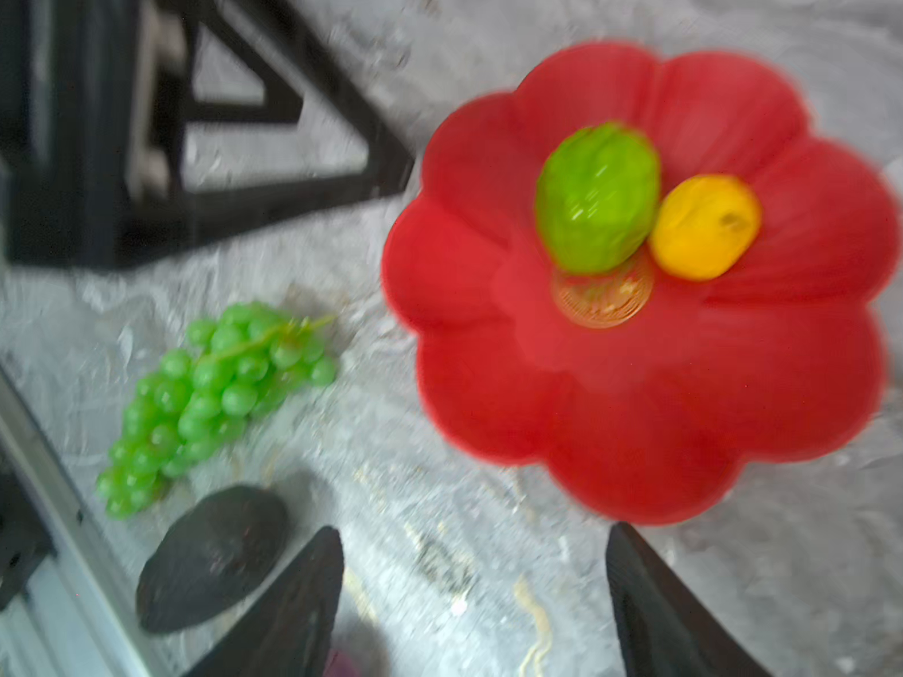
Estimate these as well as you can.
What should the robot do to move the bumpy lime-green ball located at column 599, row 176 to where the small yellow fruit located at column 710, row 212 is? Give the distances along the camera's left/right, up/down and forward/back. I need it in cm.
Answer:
5.5 cm right; 1.7 cm down; 0.1 cm back
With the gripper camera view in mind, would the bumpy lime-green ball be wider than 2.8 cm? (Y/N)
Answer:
Y
